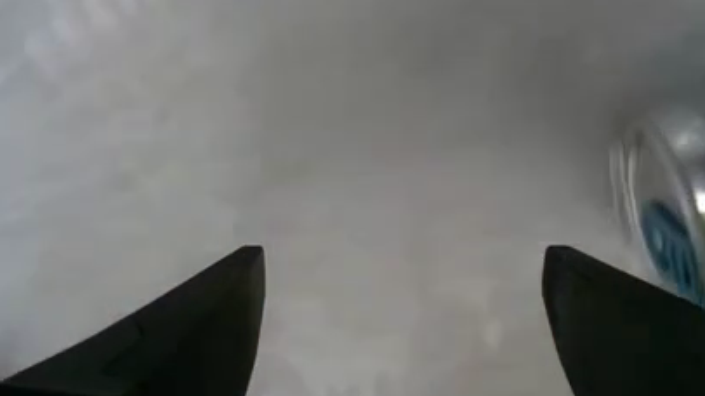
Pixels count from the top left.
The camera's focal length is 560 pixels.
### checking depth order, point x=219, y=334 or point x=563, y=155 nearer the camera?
Between point x=563, y=155 and point x=219, y=334, the nearer to the camera turns out to be point x=219, y=334.

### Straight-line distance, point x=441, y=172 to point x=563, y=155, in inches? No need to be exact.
As the crow flies, point x=441, y=172 to point x=563, y=155 is 1 inch.

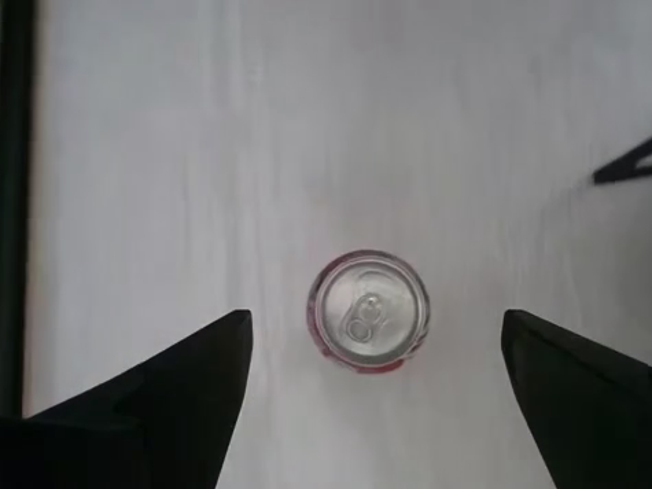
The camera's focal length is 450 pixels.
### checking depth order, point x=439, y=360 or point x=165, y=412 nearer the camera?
Between point x=165, y=412 and point x=439, y=360, the nearer to the camera turns out to be point x=165, y=412.

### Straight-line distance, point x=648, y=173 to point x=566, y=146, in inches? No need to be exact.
As the crow flies, point x=648, y=173 to point x=566, y=146 is 3 inches.

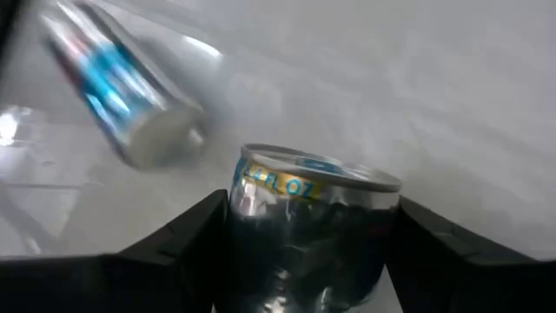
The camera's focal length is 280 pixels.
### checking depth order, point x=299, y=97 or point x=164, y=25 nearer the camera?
Between point x=164, y=25 and point x=299, y=97, the nearer to the camera turns out to be point x=299, y=97.

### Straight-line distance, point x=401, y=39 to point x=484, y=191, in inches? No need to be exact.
As the crow flies, point x=401, y=39 to point x=484, y=191 is 3 inches.

